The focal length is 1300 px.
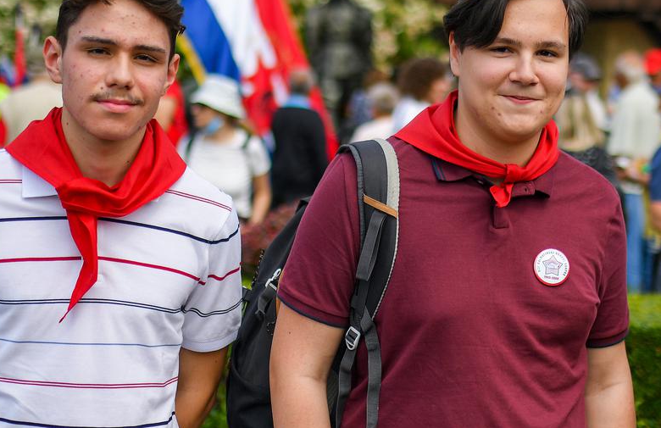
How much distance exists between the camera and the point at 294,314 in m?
2.57

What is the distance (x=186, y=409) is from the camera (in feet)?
10.1

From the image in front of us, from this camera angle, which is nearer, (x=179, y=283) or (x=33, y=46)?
(x=179, y=283)

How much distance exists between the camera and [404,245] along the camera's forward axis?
8.33ft

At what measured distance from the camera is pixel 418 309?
251cm

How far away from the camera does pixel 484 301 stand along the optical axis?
8.25 ft

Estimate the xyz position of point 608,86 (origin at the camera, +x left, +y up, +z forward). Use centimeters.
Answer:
(-602, 279, 2784)

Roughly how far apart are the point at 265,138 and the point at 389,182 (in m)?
10.5

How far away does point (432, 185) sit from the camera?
2.60 m

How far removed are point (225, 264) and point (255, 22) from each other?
9756 millimetres

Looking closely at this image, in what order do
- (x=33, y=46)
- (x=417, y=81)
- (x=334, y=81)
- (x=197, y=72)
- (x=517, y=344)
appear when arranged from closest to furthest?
(x=517, y=344)
(x=417, y=81)
(x=197, y=72)
(x=334, y=81)
(x=33, y=46)

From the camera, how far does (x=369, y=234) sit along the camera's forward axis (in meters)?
2.53

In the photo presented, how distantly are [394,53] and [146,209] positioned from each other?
66.0ft

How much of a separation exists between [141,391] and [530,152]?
952mm

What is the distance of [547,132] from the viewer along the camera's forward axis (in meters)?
2.77

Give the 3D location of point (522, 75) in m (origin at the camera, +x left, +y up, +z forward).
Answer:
(-0.38, 0.28, 2.59)

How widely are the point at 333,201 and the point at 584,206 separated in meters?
0.54

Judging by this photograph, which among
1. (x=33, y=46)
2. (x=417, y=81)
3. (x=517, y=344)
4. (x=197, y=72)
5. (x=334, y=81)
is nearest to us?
(x=517, y=344)

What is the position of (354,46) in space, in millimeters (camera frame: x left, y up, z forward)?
(-318, 2161, 16846)

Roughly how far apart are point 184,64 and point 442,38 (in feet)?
34.9

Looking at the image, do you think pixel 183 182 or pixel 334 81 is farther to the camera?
pixel 334 81

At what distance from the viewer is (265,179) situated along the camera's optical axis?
9.09 metres

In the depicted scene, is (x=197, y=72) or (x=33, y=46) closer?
(x=197, y=72)
